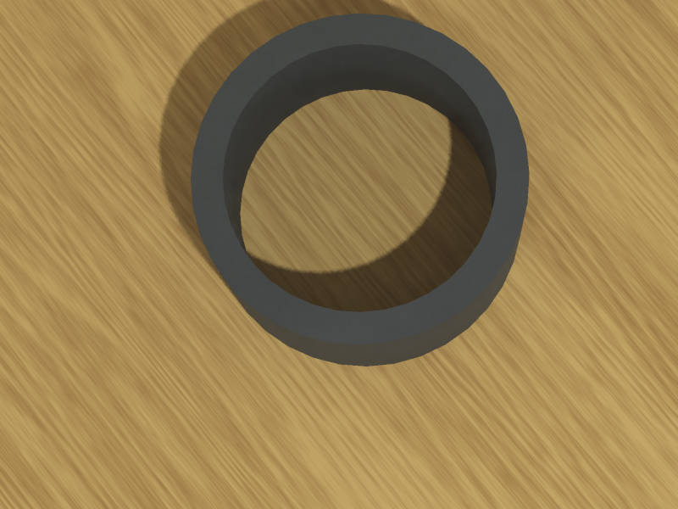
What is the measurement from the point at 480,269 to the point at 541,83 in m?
0.08

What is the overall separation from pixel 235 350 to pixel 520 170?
0.347ft

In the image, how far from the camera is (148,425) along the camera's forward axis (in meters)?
0.57

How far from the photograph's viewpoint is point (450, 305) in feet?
1.72

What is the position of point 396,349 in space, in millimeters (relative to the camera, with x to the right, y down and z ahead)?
(16, 27, 543)

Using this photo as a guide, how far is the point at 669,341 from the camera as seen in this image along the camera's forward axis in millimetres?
568

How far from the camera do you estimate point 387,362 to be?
0.57m

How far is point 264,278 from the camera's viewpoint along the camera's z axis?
0.53 m

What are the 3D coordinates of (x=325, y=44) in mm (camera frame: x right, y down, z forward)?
(-4, -59, 540)

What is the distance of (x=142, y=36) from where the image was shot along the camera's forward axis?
1.946 ft

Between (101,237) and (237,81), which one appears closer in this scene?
(237,81)

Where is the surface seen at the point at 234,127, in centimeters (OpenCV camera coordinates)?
(-2.9, -3.5, 53.8)

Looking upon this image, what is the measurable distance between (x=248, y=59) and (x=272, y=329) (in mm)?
77

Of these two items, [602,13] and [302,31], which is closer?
[302,31]

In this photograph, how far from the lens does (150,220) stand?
583 mm

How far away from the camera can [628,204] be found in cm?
57.6

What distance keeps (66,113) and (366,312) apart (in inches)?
4.98

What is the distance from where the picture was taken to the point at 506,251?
52.7 centimetres

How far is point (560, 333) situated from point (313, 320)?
0.09 meters

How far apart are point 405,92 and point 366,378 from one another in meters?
0.09
